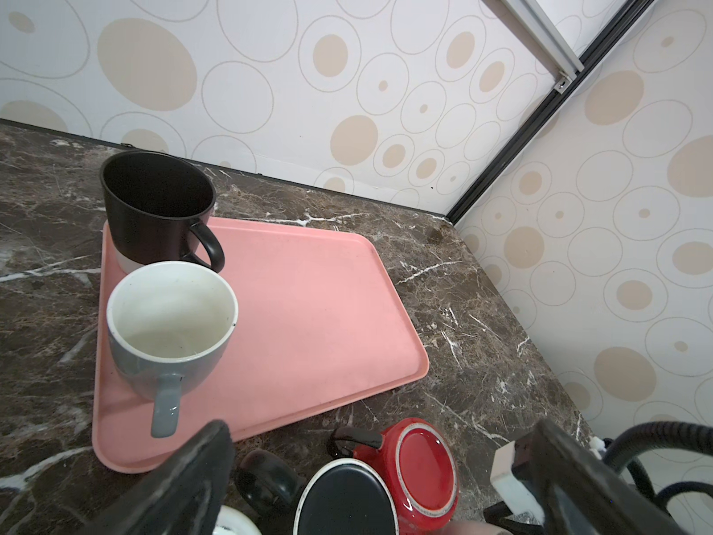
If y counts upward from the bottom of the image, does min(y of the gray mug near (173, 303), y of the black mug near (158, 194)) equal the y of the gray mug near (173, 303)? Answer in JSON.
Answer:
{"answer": "yes"}
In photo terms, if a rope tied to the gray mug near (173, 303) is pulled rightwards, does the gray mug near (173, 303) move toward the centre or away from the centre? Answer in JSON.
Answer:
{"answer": "toward the centre"}
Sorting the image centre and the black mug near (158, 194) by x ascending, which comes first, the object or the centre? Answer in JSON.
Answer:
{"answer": "the object"}
